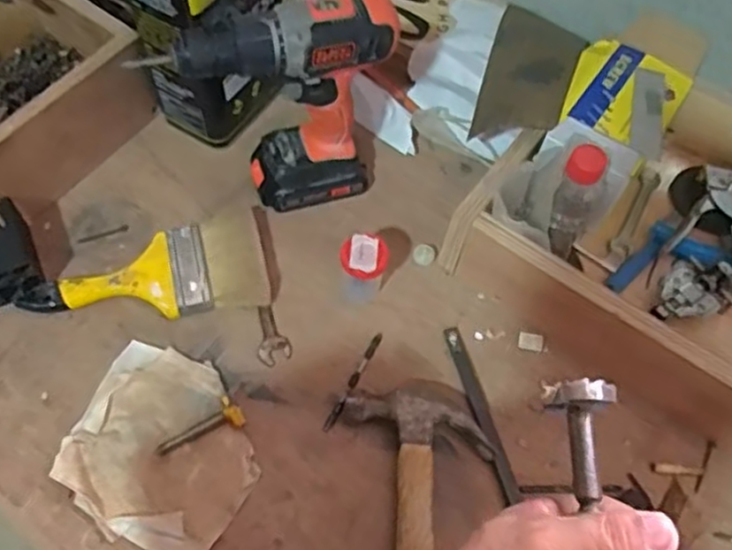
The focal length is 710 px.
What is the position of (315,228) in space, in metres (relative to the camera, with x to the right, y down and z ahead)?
(-0.053, -0.049, 0.741)

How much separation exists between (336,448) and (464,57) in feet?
1.417

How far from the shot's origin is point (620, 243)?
0.722 meters

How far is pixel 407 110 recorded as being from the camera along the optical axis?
31.07 inches

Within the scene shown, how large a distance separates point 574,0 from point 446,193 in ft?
0.826

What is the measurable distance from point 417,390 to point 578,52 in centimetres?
37.3

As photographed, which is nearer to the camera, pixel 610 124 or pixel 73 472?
pixel 73 472

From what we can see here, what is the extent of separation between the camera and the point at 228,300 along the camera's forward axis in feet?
2.216

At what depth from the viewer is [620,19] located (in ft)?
2.511

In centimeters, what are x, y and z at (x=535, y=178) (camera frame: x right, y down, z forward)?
(15.4, -8.8, 64.6)

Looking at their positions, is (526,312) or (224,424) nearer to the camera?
(224,424)

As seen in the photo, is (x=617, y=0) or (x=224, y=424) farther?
(x=617, y=0)

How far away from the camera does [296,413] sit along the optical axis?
0.638 m

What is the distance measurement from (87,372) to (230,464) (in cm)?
16.2

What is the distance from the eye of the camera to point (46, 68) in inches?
30.42

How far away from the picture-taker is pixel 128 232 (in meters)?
0.724

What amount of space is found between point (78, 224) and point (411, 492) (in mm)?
425

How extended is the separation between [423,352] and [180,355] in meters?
0.229

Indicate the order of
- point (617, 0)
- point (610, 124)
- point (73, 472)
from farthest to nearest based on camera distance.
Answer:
point (617, 0), point (610, 124), point (73, 472)

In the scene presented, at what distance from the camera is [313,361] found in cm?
66.3

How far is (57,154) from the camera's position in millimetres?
693

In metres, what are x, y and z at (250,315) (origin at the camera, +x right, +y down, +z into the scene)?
(-0.111, 0.039, 0.676)

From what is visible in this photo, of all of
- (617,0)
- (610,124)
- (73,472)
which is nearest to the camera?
(73,472)
